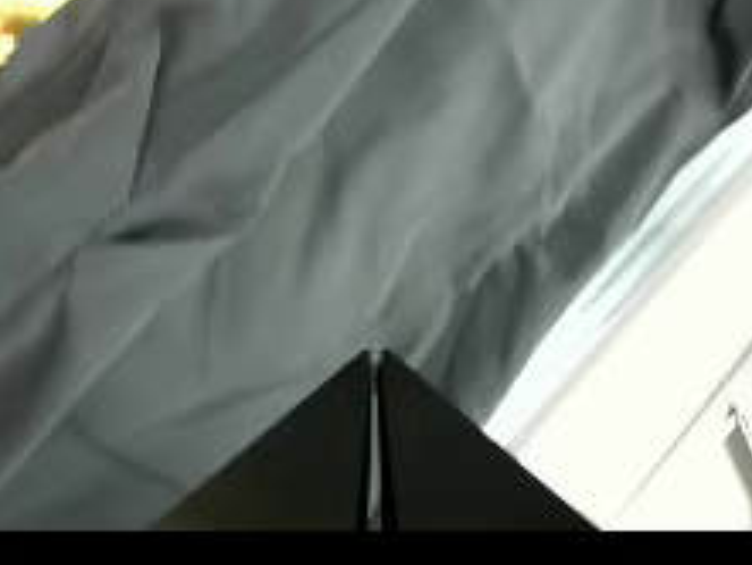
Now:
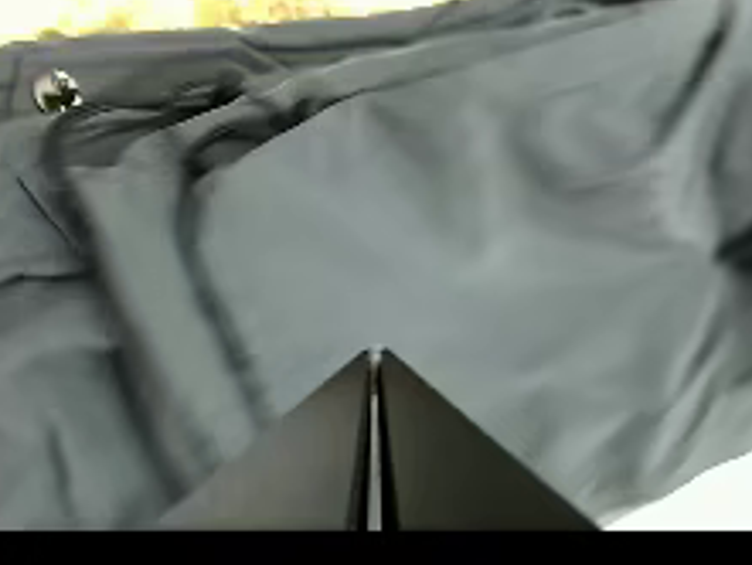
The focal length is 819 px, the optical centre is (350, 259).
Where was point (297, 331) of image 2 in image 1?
out of view
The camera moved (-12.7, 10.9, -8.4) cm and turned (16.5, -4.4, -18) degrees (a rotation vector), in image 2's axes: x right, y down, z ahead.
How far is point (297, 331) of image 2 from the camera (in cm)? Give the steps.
In image 1: out of view, so can't triangulate
Estimated depth ≈ 31.5 cm
